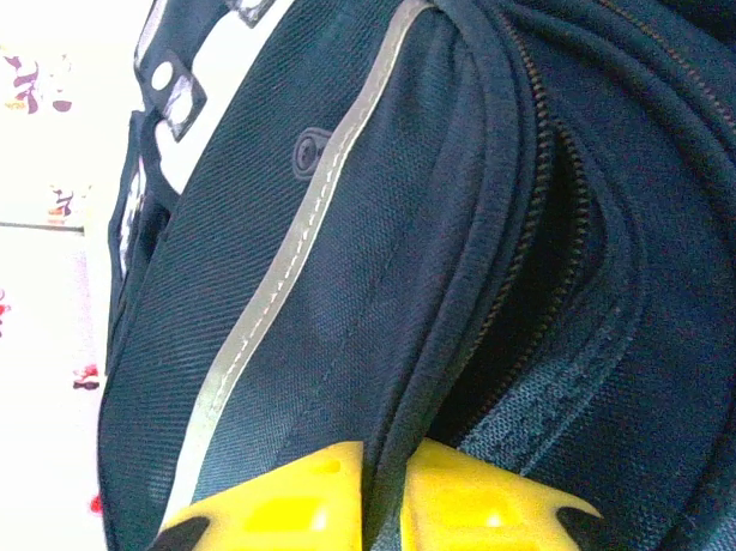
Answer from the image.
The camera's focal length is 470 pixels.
Tell me the distance from the viewpoint to the surface at column 559, row 53.
(A) 0.06 metres
(B) 0.12 metres
Answer: B
Need to know how much deeper the surface at column 297, row 316 is than the surface at column 312, row 460. Measure in m.
Answer: 0.05 metres.
For the surface at column 309, row 343 and the surface at column 529, row 418, which is farther from the camera?
(A) the surface at column 529, row 418
(B) the surface at column 309, row 343
Answer: B
